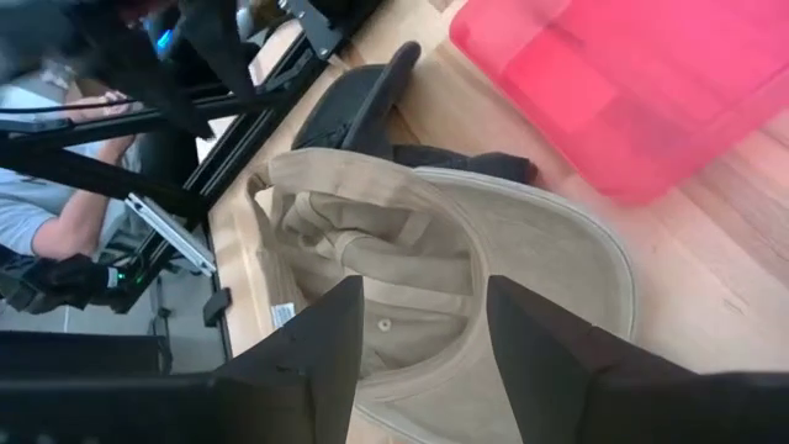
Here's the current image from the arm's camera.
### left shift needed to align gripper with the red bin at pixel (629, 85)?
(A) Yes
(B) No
(B) No

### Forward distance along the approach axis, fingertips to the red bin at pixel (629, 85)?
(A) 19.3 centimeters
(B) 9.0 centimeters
(A) 19.3 centimeters

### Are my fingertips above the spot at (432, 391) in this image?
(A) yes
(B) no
(A) yes

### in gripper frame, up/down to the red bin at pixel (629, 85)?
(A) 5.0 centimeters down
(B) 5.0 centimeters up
(B) 5.0 centimeters up

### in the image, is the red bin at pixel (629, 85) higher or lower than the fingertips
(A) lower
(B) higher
(B) higher

